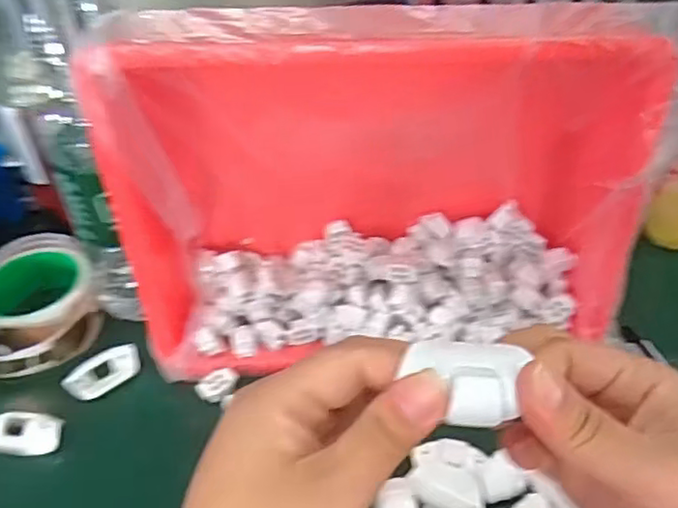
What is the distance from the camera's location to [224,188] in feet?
1.574

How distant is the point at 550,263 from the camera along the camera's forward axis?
0.483 metres

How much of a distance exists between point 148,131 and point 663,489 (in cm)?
32.9

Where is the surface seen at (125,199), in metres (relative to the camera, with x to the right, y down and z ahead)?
(-0.137, -0.035, 0.413)

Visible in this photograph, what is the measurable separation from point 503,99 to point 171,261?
263 millimetres

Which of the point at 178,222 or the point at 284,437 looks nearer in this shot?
the point at 284,437

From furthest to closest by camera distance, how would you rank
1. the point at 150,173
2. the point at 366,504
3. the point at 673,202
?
the point at 673,202 → the point at 150,173 → the point at 366,504

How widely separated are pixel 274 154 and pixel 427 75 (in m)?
0.129

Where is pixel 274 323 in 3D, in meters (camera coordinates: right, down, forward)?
(-0.052, 0.055, 0.508)

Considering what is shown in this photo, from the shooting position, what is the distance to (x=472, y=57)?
358 millimetres

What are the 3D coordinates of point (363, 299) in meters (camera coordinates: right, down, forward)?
(0.019, 0.036, 0.489)

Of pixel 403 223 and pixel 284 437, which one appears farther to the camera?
pixel 403 223

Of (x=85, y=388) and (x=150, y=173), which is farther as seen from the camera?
(x=85, y=388)

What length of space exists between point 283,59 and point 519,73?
0.136 metres

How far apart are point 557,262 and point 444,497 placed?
0.199 meters

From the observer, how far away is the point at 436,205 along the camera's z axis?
0.503 meters

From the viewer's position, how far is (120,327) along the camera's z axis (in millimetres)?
567

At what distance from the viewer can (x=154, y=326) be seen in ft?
1.574

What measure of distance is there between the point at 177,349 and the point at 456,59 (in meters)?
0.295

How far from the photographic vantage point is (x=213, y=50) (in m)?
0.355

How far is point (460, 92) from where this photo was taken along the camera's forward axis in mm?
387

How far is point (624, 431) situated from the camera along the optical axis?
200 mm

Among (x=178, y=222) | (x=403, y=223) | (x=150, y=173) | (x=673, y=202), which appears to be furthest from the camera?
(x=673, y=202)
